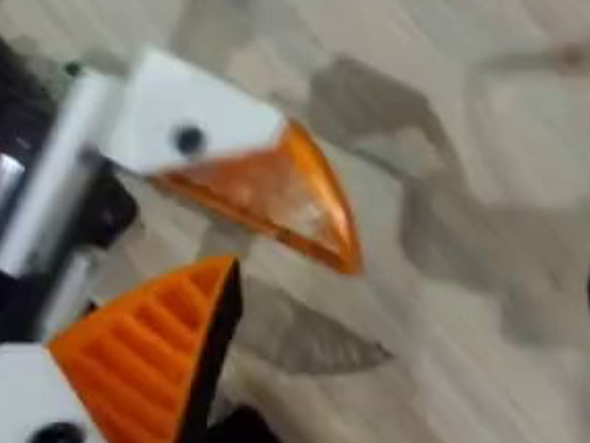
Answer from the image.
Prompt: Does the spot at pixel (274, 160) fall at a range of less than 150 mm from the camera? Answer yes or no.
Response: No.

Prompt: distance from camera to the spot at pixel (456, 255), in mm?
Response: 402 mm.

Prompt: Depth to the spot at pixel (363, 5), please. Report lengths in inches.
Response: 15.5 in.

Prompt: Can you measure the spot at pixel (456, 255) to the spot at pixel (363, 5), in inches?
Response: 5.5 in.

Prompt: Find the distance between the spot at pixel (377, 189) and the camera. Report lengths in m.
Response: 0.412 m.

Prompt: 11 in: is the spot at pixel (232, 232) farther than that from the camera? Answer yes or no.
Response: Yes.

